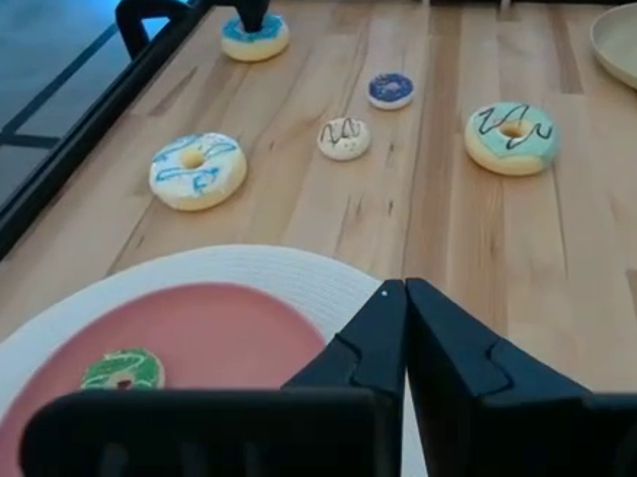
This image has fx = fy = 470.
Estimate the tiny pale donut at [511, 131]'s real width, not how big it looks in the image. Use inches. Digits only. 3.2
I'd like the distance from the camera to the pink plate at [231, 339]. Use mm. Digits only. 303
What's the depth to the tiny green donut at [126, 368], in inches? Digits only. 11.3
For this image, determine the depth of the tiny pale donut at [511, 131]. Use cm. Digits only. 41.9
